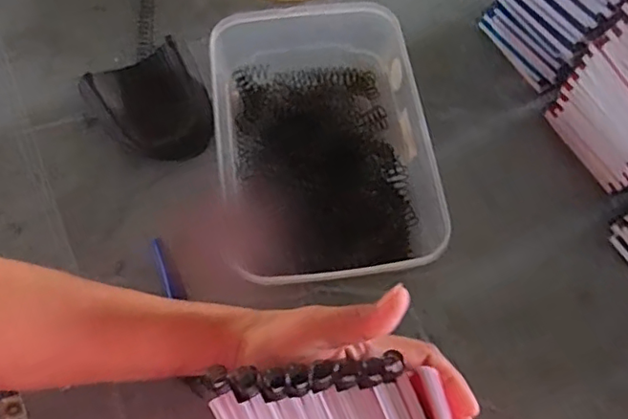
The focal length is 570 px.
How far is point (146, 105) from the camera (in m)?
0.470
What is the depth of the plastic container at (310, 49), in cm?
46.7
